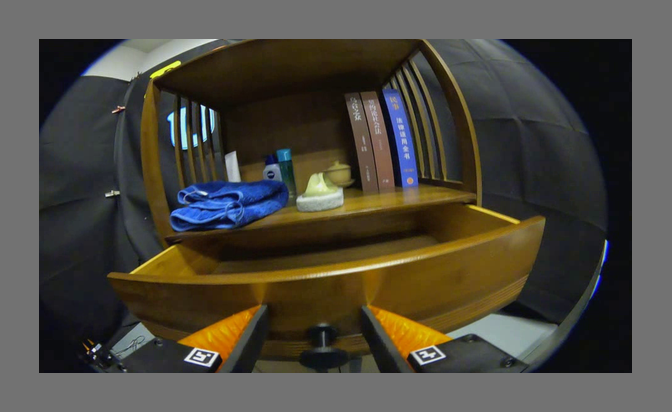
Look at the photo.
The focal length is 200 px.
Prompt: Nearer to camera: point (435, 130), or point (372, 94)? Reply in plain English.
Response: I'd say point (435, 130).

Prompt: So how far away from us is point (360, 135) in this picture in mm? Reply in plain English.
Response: Estimated at 421 mm.

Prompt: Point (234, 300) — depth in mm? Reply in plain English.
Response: I'd say 120 mm.

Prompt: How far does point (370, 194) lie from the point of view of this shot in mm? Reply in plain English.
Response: I'd estimate 387 mm.

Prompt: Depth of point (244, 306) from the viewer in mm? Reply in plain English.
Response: Point (244, 306) sits about 121 mm away.

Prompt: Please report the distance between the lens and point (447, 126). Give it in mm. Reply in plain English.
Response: 792 mm.

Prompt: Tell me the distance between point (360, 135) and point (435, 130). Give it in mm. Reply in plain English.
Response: They're about 164 mm apart.

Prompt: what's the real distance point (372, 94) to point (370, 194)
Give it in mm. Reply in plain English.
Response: approx 276 mm

